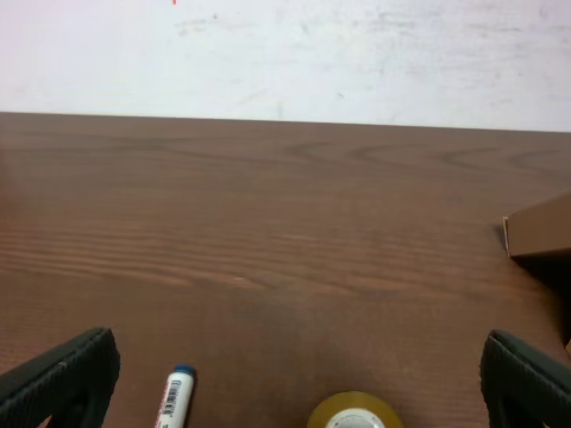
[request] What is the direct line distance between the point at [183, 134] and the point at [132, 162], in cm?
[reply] roughly 9.2 cm
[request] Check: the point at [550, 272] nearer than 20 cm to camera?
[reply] no
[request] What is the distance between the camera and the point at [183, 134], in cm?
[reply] roughly 55.4 cm
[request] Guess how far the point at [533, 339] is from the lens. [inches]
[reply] roughly 10.6 in
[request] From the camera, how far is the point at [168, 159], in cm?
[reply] roughly 49.4 cm
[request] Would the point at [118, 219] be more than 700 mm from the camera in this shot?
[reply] no
